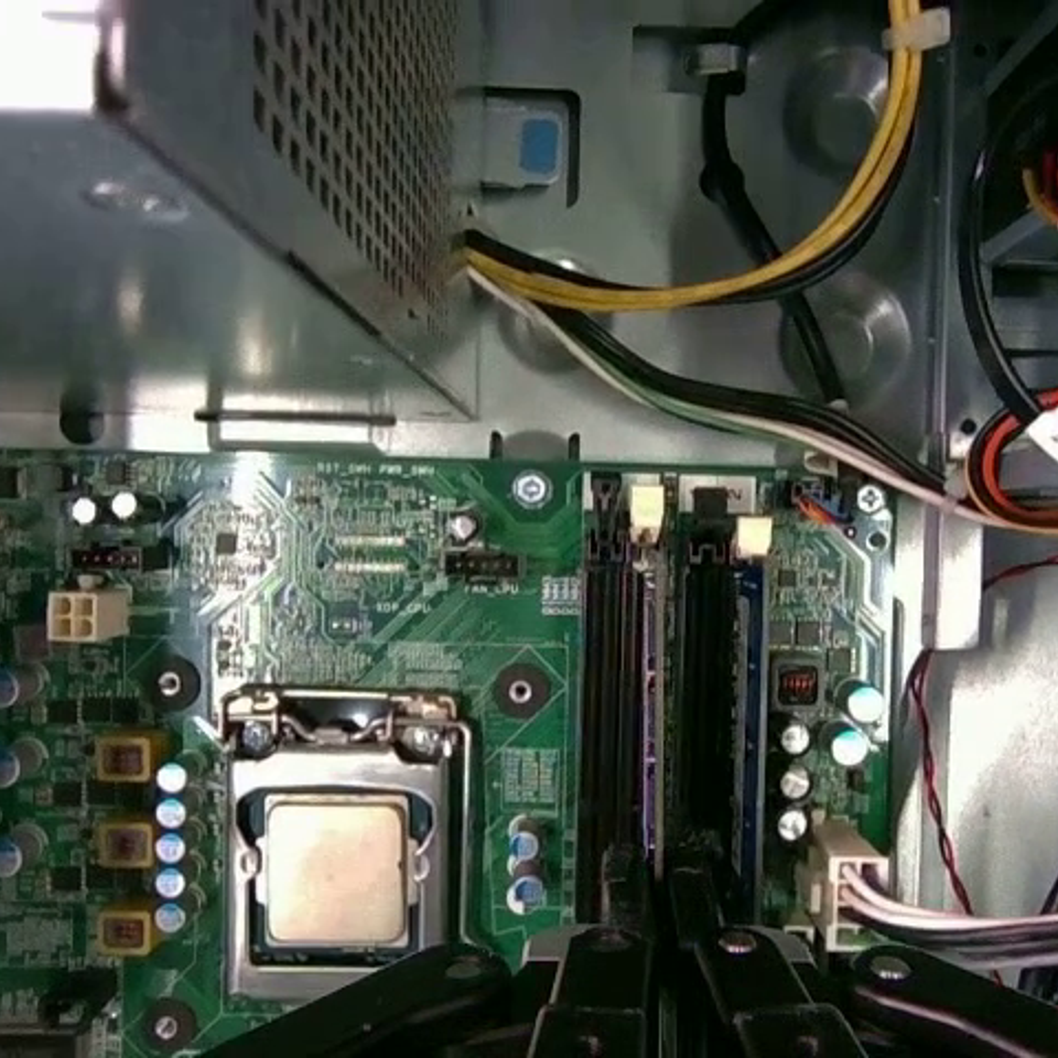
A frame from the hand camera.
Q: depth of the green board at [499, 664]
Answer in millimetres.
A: About 190 mm
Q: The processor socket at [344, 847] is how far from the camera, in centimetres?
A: About 18.4 cm
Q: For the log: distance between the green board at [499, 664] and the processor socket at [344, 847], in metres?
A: About 0.050 m
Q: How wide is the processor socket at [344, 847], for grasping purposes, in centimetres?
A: About 3.1 cm
